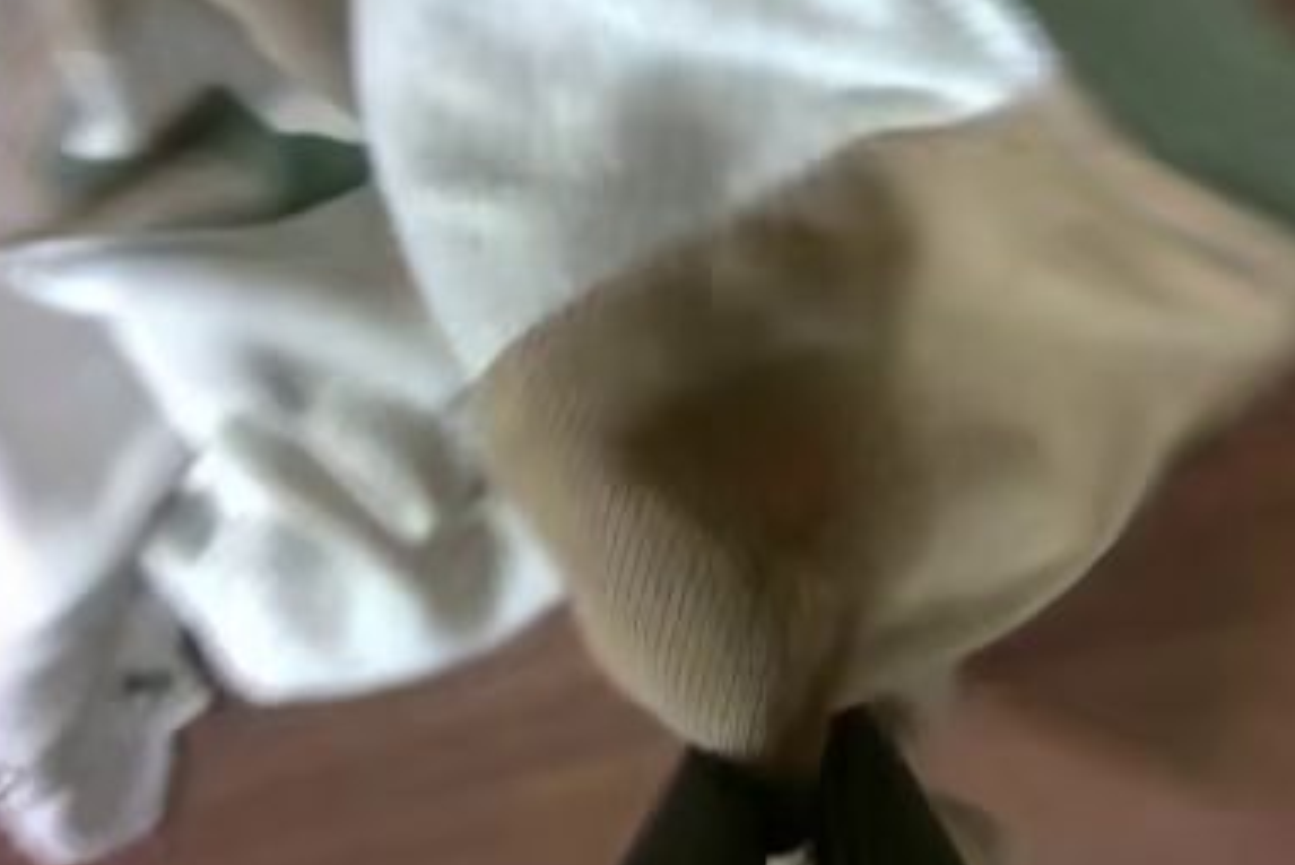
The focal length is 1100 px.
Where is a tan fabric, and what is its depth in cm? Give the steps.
Pixel: (839, 425)
Opposite edges: (790, 186), (1051, 595)
Size in the image = sqrt((1051 - 790)^2 + (595 - 186)^2) = 485 px
True size ≈ 5.1 cm
Distance from the camera = focal length * true size / size in the image = 1100 * 5.1 / 485 = 11.6 cm
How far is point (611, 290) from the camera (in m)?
0.109
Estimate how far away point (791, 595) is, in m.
0.097
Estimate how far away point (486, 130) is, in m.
0.107
